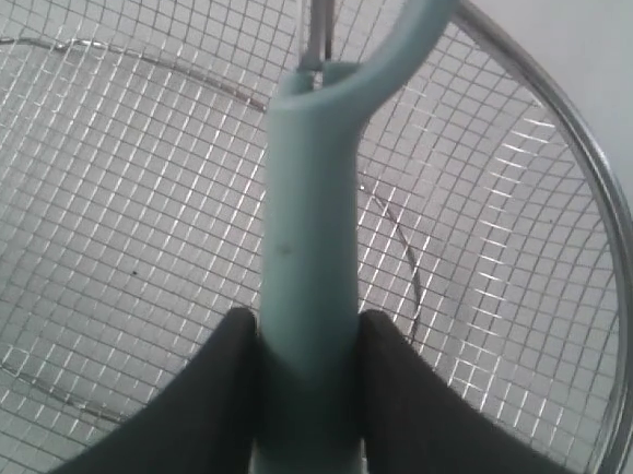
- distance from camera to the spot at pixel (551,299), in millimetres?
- around 210 mm
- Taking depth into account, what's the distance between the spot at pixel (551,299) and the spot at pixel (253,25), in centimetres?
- around 15.2 cm
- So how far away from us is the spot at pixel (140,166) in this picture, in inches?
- around 7.9 in
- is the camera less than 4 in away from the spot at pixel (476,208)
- nope
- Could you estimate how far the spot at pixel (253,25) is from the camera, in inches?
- around 7.7 in
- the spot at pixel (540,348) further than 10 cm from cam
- yep
